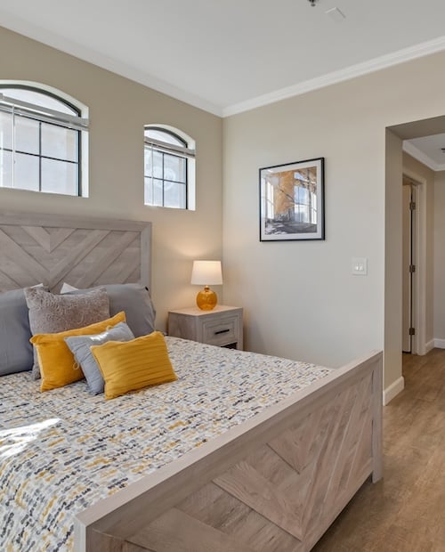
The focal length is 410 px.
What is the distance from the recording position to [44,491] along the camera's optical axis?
3.74 feet

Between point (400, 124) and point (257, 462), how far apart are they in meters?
2.89

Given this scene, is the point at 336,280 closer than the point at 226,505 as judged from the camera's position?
No

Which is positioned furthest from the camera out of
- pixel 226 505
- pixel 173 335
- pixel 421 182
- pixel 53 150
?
pixel 421 182

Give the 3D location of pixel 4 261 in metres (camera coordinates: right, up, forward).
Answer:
(-1.44, 0.10, 2.67)

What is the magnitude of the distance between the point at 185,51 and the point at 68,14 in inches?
33.9

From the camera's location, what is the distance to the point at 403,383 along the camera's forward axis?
12.4 feet

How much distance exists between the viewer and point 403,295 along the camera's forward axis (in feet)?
17.1

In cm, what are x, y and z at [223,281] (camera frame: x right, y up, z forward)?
(1, -6, 443)

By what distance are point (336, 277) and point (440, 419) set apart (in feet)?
4.46

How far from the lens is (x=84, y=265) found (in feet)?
10.1

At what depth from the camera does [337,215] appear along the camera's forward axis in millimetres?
3574

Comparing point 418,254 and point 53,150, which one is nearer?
point 53,150

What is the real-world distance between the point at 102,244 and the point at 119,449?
2.10 m

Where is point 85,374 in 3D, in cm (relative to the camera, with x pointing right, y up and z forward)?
(-66, -48, 197)

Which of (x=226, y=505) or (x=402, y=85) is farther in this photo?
(x=402, y=85)

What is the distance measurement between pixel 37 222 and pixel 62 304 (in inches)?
32.1

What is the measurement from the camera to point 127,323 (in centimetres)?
265

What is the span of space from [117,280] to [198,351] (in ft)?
3.38

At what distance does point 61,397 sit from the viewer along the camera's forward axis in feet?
6.15

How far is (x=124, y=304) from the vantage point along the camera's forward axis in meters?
2.70

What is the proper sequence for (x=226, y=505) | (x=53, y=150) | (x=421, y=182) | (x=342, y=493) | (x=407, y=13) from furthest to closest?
(x=421, y=182) → (x=53, y=150) → (x=407, y=13) → (x=342, y=493) → (x=226, y=505)

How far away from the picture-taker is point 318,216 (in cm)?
368
